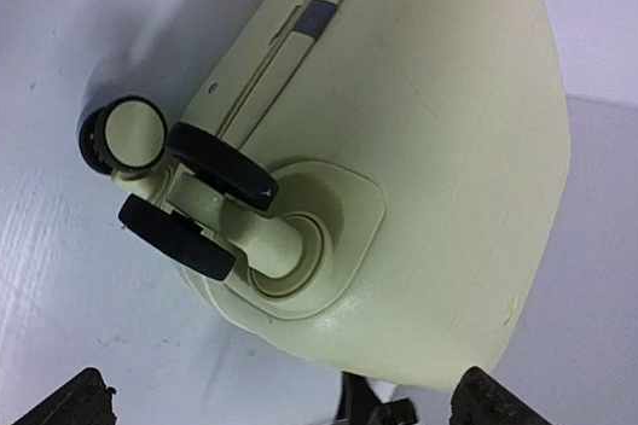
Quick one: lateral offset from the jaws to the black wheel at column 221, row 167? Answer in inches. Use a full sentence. The horizontal offset in the image from the tool tip to the black wheel at column 221, row 167 is 0.9 in left.
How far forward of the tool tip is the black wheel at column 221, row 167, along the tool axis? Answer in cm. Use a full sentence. For the fingertips to be even with the black wheel at column 221, row 167, the arm must advance 7.6 cm.
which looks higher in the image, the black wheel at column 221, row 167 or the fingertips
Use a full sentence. The black wheel at column 221, row 167 is higher in the image.
